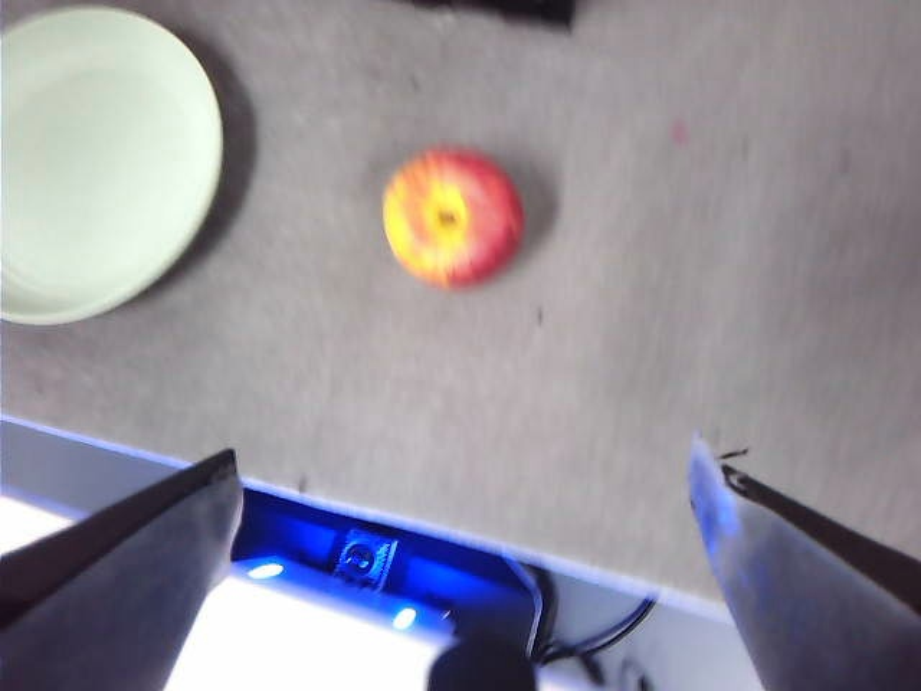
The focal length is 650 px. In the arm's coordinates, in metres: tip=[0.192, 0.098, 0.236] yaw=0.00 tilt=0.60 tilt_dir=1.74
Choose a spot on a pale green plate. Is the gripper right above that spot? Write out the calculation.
Pale green plate: at (110, 104)
Spot straight below the gripper: (512, 481)
Error right in the picture ~ -0.255 m
Error up in the picture ~ 0.232 m
Picture right, in the arm's axes = (cos(yaw), sin(yaw)) = (cos(0.00), sin(0.00)) = (1.000, 0.000)
Picture up, in the arm's axes = (-sin(yaw), cos(yaw)) = (0.000, 1.000)
Move = error right * picture right + error up * picture up = -0.255 * (1.000, 0.000) + 0.232 * (0.000, 1.000) = (-0.255, 0.232) m
Goal = tip + move = (0.192, 0.098) + (-0.255, 0.232) = (-0.063, 0.330) m
Length of the move = sqrt((-0.255)**2 + 0.232**2) = 0.345 m
Lined up (within 0.02 m)? 0.345 >= 0.02, so no
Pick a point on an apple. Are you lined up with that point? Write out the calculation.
Apple: at (452, 205)
Spot straight below the gripper: (512, 481)
Error right in the picture ~ -0.027 m
Error up in the picture ~ 0.132 m
Picture right, in the arm's axes = (cos(yaw), sin(yaw)) = (cos(0.00), sin(0.00)) = (1.000, 0.000)
Picture up, in the arm's axes = (-sin(yaw), cos(yaw)) = (0.000, 1.000)
Move = error right * picture right + error up * picture up = -0.027 * (1.000, 0.000) + 0.132 * (0.000, 1.000) = (-0.027, 0.132) m
Goal = tip + move = (0.192, 0.098) + (-0.027, 0.132) = (0.165, 0.230) m
Length of the move = sqrt((-0.027)**2 + 0.132**2) = 0.135 m
Lined up (within 0.02 m)? 0.135 >= 0.02, so no
